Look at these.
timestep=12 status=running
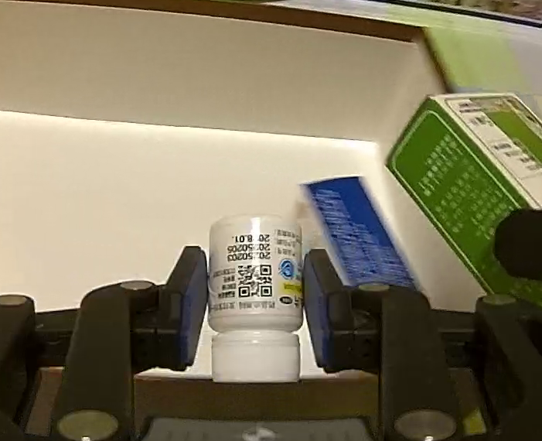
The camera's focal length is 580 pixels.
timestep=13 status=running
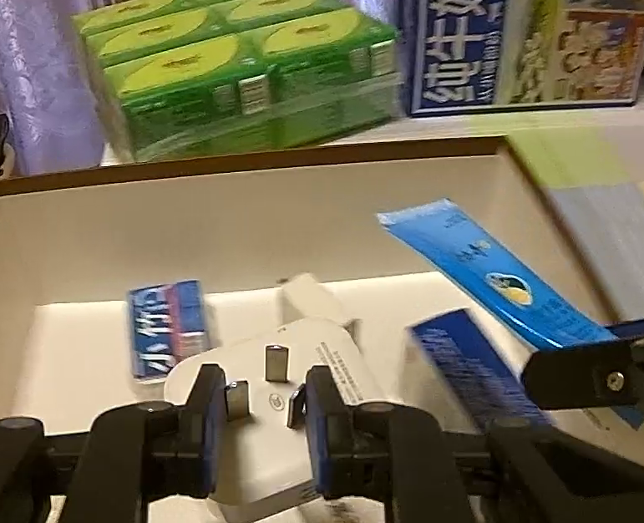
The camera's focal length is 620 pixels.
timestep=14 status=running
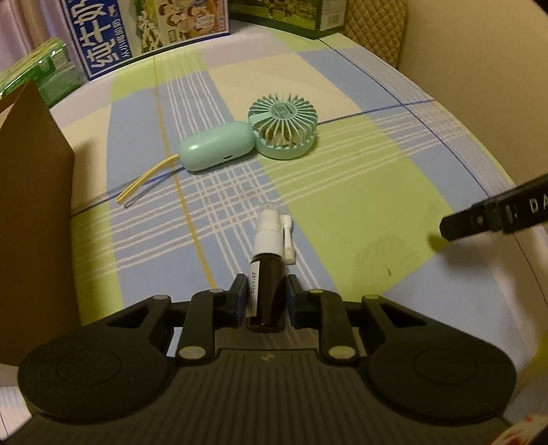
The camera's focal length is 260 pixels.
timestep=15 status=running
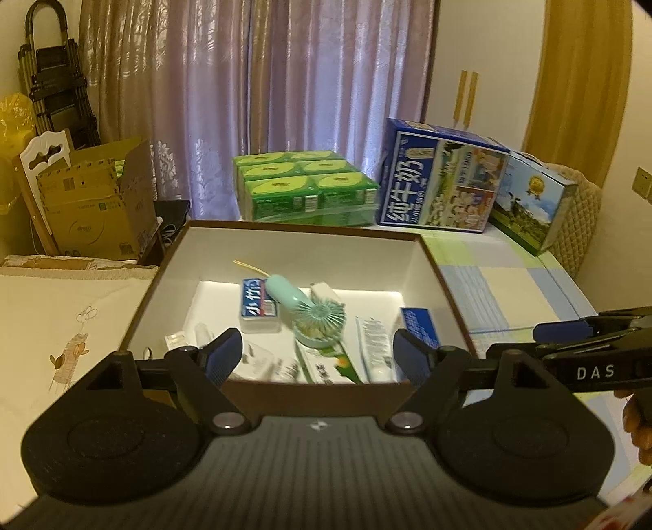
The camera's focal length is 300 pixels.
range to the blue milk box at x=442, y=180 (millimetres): 605
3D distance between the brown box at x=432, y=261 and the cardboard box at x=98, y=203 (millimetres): 1042
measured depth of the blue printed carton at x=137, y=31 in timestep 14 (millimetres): 305
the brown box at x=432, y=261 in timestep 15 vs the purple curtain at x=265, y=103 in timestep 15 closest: brown box
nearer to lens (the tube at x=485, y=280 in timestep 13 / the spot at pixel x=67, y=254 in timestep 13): tube at x=485, y=280 in timestep 13
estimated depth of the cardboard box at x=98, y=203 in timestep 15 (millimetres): 839
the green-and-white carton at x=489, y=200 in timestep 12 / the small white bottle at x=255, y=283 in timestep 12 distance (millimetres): 73
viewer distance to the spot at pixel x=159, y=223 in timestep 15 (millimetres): 1239
